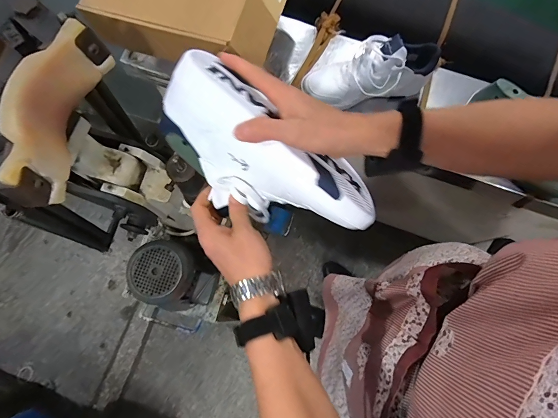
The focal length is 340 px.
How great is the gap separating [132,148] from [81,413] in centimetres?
108.0

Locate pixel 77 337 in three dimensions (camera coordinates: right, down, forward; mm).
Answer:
(-738, 473, 1240)

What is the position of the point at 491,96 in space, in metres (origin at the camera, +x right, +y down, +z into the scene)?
(0.415, -0.220, 0.658)

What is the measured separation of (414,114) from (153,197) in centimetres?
47.4

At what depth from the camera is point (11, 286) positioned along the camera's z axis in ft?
4.13

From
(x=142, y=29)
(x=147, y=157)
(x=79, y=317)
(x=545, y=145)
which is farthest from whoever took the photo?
(x=79, y=317)

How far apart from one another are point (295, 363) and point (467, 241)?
1011 mm

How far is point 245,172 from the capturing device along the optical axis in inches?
14.73

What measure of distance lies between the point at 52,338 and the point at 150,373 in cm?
38.1

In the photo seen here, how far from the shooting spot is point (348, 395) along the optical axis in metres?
0.51

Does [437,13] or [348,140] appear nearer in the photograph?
[348,140]

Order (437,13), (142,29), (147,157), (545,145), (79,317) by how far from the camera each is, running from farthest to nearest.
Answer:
(79,317) → (437,13) → (147,157) → (142,29) → (545,145)

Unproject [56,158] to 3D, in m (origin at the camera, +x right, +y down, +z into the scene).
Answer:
(-0.245, -0.056, 0.372)

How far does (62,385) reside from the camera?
1.20 m

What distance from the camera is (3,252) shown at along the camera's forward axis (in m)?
1.28

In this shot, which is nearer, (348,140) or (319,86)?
(348,140)

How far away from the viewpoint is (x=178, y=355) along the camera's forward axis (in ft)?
3.94

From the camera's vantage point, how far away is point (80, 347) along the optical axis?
122.6 cm

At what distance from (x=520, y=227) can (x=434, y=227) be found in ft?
0.99

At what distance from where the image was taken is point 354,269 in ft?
4.29

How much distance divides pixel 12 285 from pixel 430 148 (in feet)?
4.95

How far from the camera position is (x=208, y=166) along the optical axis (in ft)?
1.29

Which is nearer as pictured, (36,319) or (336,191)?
(336,191)
